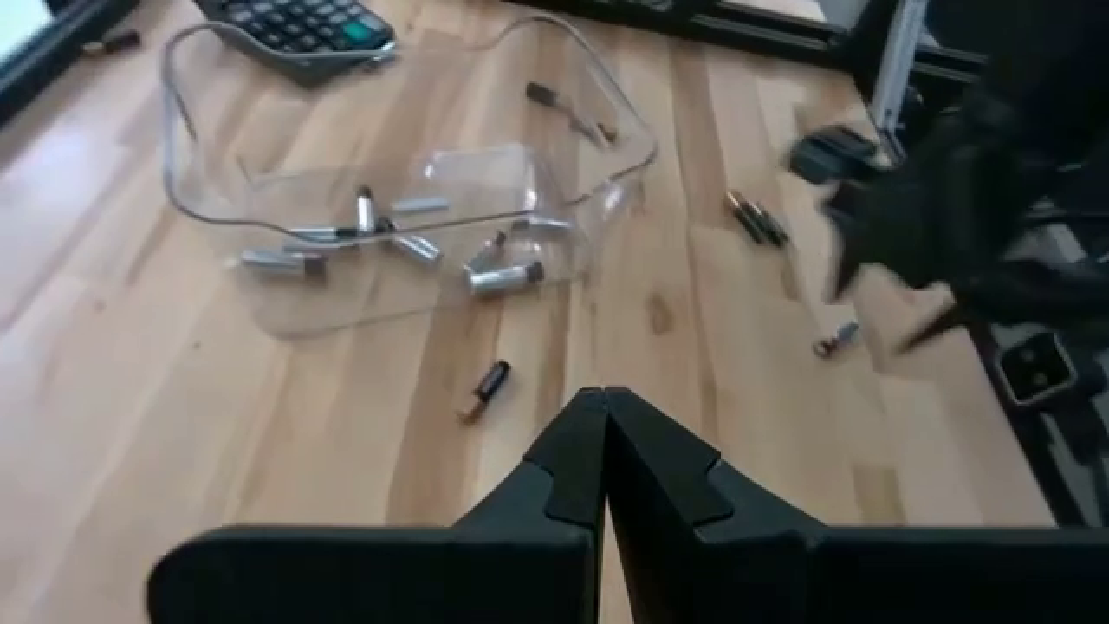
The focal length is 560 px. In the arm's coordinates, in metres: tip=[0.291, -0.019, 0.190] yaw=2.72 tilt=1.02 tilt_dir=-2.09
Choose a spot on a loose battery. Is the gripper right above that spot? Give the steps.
Loose battery: at (486, 385)
Spot straight below the gripper: (516, 615)
Gap right in the image ~ -0.024 m
Gap up in the image ~ 0.121 m
Image right, in the arm's axes = (cos(yaw), sin(yaw)) = (cos(2.72), sin(2.72)) = (-0.912, 0.409)
Image up, in the arm's axes = (-sin(yaw), cos(yaw)) = (-0.409, -0.912)
Move = gap right * image right + gap up * image up = -0.024 * (-0.912, 0.409) + 0.121 * (-0.409, -0.912) = (-0.028, -0.120) m
Goal = tip + move = (0.291, -0.019) + (-0.028, -0.120) = (0.263, -0.139) m
Length of the move = sqrt((-0.028)**2 + (-0.120)**2) = 0.123 m
Lined up (within 0.02 m)? 0.123 >= 0.02, so no
